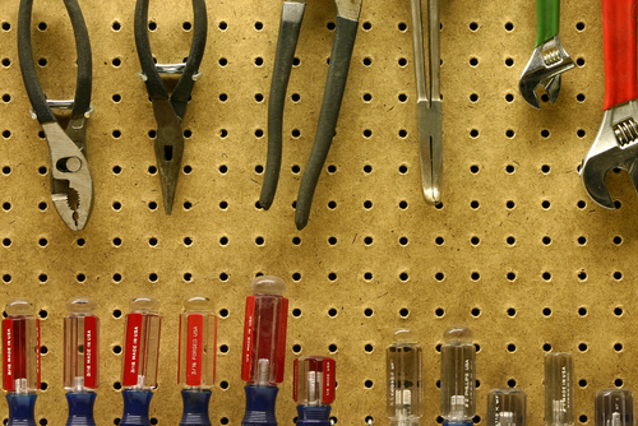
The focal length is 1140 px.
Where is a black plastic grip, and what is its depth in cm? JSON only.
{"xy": [328, 114], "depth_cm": 78.5}
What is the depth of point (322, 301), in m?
0.822
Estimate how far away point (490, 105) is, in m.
0.832
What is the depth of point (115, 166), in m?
0.832
